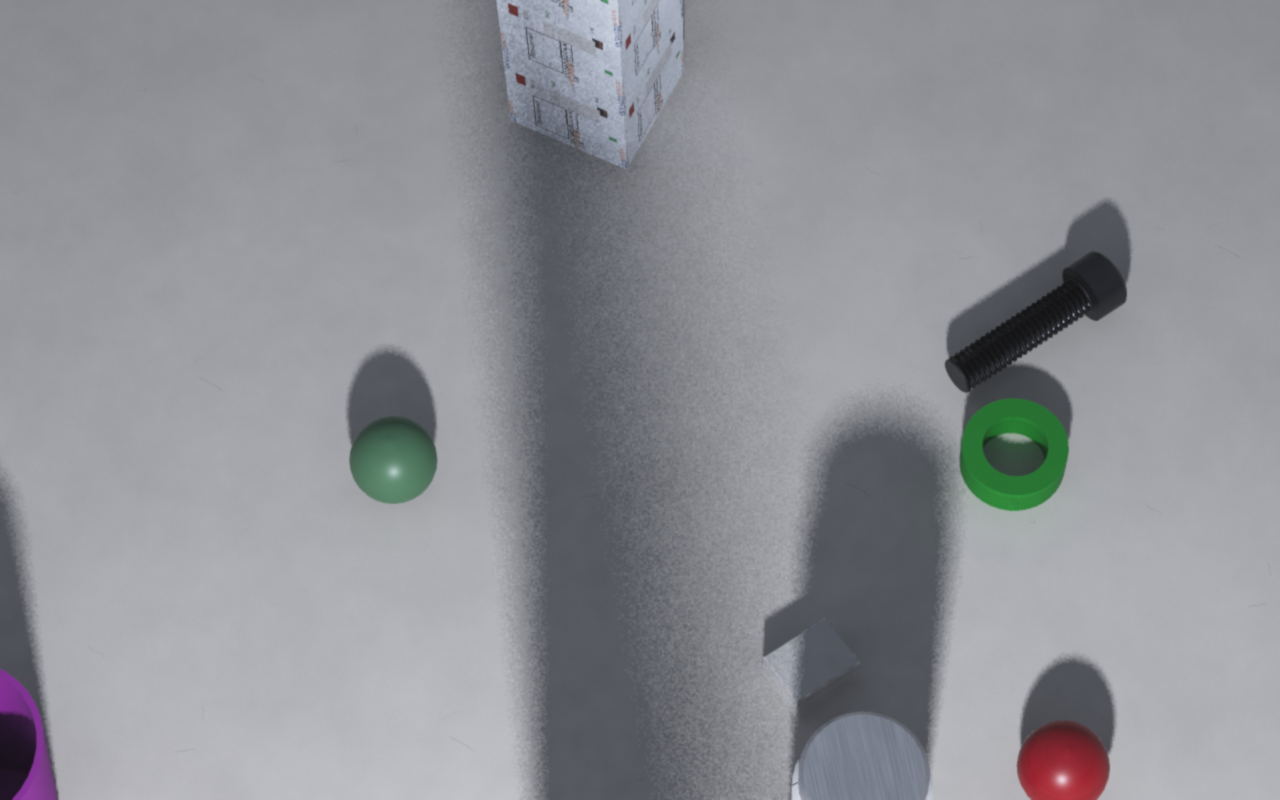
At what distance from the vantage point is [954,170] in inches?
64.33

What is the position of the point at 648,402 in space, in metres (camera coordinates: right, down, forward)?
(0.004, 0.001, 1.580)

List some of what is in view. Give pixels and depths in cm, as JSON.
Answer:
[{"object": "bolt", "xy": [1041, 320], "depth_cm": 156.9}]

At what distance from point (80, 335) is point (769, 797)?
0.423m

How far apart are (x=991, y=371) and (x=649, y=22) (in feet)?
0.789

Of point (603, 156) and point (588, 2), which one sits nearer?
point (588, 2)

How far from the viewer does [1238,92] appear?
165.0 cm

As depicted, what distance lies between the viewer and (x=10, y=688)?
141.3cm

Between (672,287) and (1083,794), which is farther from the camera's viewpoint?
(672,287)

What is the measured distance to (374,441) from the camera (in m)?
1.529

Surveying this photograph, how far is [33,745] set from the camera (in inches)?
57.20

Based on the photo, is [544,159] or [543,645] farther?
[544,159]

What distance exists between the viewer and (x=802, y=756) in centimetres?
134.5

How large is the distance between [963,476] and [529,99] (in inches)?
11.63

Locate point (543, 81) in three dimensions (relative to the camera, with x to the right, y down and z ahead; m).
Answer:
(-0.049, -0.160, 1.599)

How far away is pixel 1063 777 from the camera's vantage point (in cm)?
144.9

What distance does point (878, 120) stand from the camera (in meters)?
1.648

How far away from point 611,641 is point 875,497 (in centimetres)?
14.9
